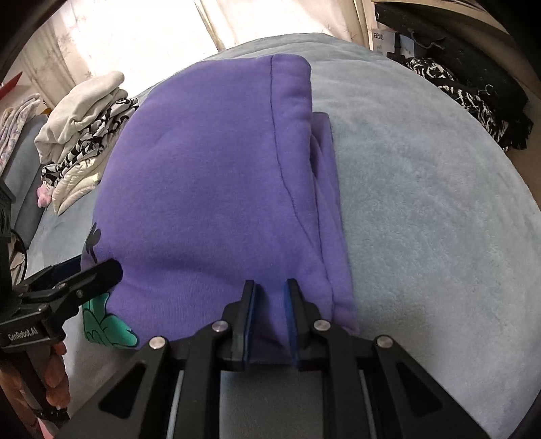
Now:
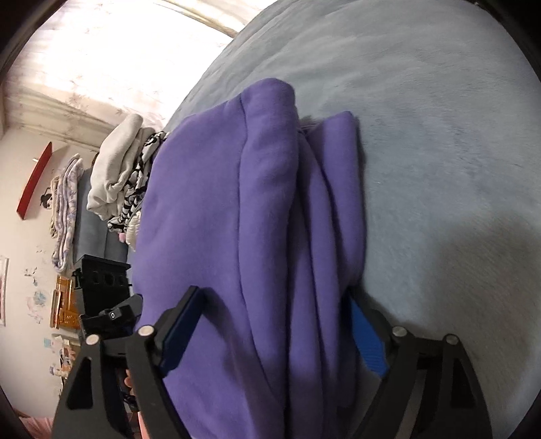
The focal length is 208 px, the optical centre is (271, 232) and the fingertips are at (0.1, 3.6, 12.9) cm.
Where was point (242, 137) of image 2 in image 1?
[273, 85]
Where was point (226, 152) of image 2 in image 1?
[254, 92]
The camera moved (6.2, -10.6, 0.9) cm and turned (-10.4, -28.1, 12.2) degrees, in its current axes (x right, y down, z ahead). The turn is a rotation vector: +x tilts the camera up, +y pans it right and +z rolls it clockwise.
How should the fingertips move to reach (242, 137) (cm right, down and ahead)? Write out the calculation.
In image 1: (273, 85)
Lens distortion: too large to triangulate
Depth by eye ~ 12.5 cm
Right of the camera ~ -1.9 cm
Down from the camera ~ -6.2 cm
From the fingertips = (right, down, depth) - fingertips = (-1.9, -6.2, 12.5) - (0.1, 3.6, 12.9) = (-2.0, -9.8, -0.4) cm
Between the fingers? no
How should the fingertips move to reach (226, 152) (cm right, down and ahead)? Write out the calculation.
In image 1: (254, 92)
Lens distortion: too large to triangulate
Depth by eye ~ 13.0 cm
Right of the camera ~ -3.0 cm
Down from the camera ~ -5.4 cm
From the fingertips = (right, down, depth) - fingertips = (-3.0, -5.4, 13.0) - (0.1, 3.6, 12.9) = (-3.1, -9.0, 0.1) cm
Between the fingers? no
